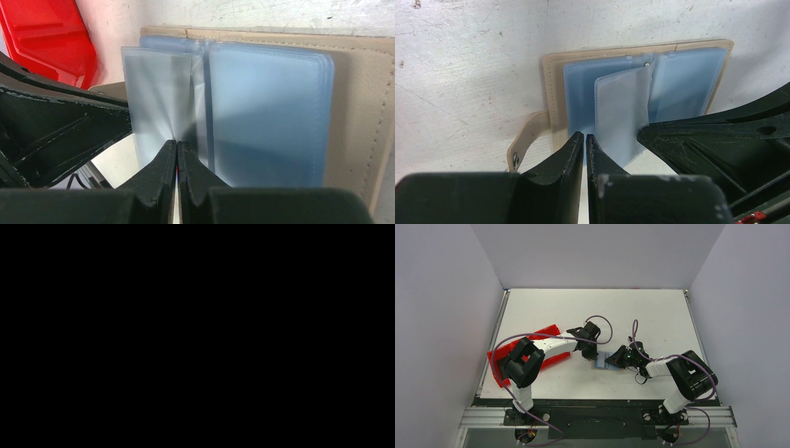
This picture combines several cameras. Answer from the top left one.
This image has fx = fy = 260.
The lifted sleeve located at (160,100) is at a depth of 14.9 cm.
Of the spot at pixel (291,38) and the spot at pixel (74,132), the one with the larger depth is the spot at pixel (74,132).
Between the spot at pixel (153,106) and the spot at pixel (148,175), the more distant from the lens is the spot at pixel (153,106).
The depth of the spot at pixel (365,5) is 7.8 cm.
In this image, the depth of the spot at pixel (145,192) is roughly 7.4 cm.
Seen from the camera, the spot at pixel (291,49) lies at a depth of 9.8 cm.
